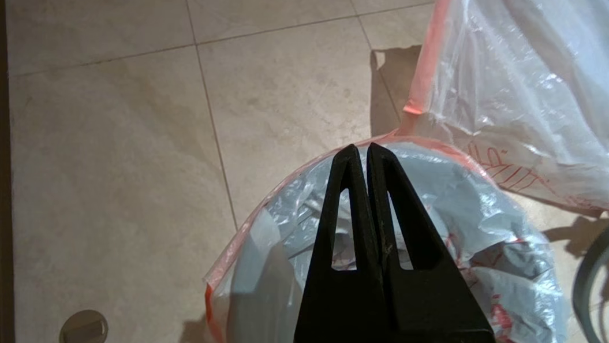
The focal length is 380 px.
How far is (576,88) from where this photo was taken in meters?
0.423

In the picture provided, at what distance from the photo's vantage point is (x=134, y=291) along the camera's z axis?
0.542m

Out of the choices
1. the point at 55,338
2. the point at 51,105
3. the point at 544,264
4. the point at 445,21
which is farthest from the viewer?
the point at 51,105

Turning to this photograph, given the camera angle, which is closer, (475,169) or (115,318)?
(475,169)

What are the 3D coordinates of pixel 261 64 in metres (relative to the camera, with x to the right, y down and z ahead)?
(-0.078, -0.195, 0.699)

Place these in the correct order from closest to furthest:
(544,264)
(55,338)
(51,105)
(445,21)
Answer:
(544,264), (445,21), (55,338), (51,105)

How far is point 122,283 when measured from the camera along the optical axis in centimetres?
54.6

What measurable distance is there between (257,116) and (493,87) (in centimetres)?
38.0

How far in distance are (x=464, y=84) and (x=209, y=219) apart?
0.408 meters

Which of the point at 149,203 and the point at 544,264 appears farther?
the point at 149,203

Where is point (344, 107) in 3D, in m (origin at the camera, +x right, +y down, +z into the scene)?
(0.072, -0.114, 0.669)

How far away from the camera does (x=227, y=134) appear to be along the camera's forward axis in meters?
0.642

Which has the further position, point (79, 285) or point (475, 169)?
point (79, 285)

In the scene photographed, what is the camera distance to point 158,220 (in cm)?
58.3

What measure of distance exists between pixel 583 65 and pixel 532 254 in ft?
0.865

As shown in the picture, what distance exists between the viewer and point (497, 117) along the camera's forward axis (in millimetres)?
442

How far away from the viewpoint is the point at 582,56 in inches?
16.00

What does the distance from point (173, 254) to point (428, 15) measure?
2.154 feet

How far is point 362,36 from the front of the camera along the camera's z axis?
73.3 centimetres

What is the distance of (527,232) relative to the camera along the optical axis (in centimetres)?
29.1

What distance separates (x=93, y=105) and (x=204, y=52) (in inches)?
8.21

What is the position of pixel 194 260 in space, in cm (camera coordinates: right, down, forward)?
(-16.1, 13.1, 55.9)

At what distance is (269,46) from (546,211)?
567 mm
